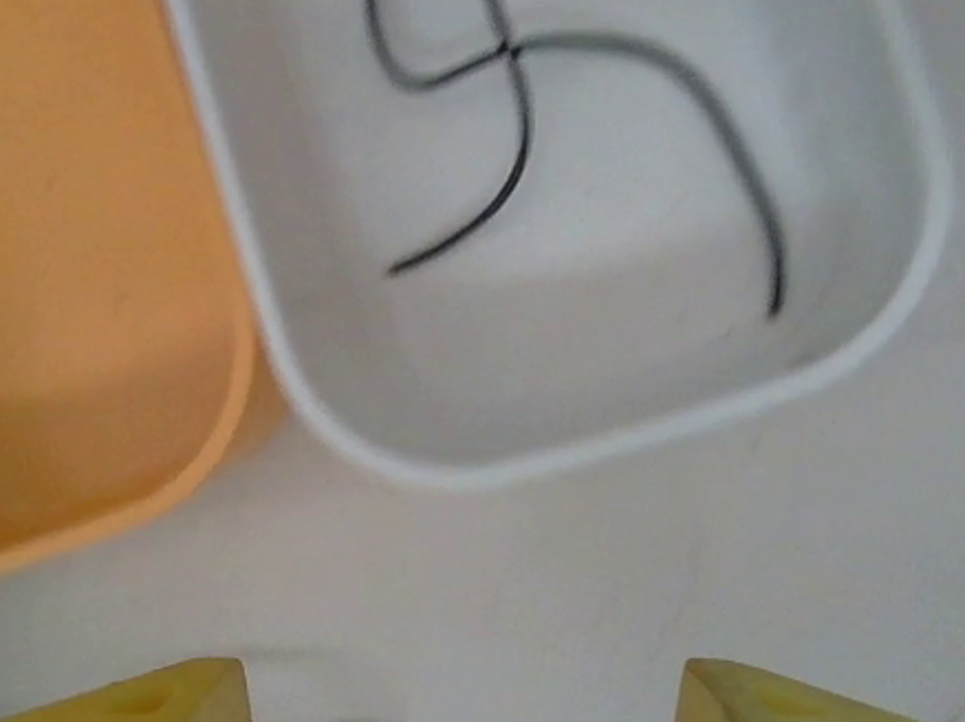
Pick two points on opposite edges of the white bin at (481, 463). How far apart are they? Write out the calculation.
Actual size ≈ 16.2 cm
Edges: (230, 204), (900, 8)
Apparent size = √((900 − 230)² + (204 − 8)²) = 698 px
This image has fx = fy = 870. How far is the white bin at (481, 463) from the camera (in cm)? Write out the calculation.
Distance = focal length × actual size / apparent size = 870 × 16.2 / 698 = 20.2 cm
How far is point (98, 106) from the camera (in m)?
0.30
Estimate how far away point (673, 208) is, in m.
0.26
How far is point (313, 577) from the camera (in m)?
0.28
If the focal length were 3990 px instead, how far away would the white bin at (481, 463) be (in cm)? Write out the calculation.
Distance = focal length × actual size / apparent size = 3990 × 16.2 / 698 = 92.6 cm
